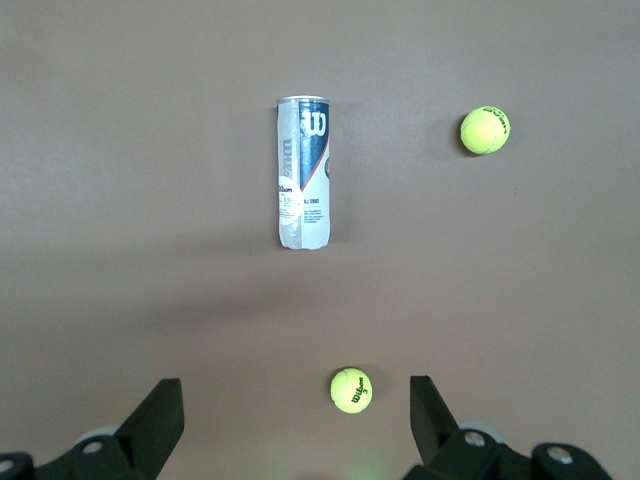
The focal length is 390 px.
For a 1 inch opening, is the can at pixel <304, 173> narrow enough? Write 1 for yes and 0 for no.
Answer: 0
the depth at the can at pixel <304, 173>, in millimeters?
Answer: approx. 524 millimeters
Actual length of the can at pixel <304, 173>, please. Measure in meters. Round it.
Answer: approx. 0.21 meters
